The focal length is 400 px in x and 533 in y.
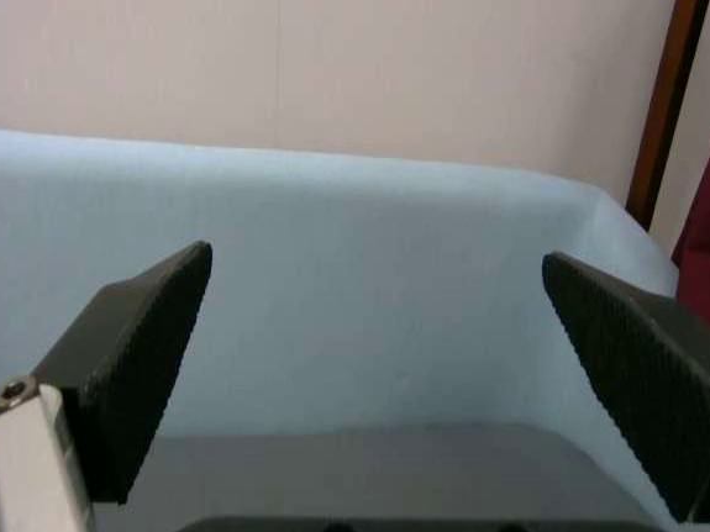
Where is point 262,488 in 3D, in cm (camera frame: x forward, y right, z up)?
(37.9, -8.8, -15.8)

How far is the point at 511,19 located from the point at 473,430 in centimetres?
38.2

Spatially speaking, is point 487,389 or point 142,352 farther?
point 487,389

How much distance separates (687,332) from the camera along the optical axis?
8.7 centimetres

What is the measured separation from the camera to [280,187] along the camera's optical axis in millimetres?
349

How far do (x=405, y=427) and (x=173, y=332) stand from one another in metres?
0.365

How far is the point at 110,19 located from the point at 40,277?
0.772 feet

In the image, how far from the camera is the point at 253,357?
0.372 meters

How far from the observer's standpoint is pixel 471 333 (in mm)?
406

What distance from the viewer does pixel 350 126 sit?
1.636 feet

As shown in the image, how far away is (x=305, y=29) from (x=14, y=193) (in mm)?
315

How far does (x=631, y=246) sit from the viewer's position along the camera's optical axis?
404 mm

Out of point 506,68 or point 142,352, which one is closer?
point 142,352

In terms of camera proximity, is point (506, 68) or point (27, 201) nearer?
point (27, 201)

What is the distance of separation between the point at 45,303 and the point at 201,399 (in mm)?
146

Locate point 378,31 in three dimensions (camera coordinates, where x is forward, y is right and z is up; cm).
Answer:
(48.4, 2.8, 21.3)

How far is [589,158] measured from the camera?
1.863 feet

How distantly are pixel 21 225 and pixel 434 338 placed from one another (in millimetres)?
370

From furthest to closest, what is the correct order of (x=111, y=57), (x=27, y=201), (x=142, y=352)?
(x=111, y=57), (x=27, y=201), (x=142, y=352)

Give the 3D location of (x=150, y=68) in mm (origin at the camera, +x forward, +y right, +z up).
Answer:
(444, -234, 169)

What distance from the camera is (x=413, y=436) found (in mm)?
426

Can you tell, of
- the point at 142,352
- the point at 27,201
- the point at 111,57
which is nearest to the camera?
the point at 142,352

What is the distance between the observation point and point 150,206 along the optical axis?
1.083 ft
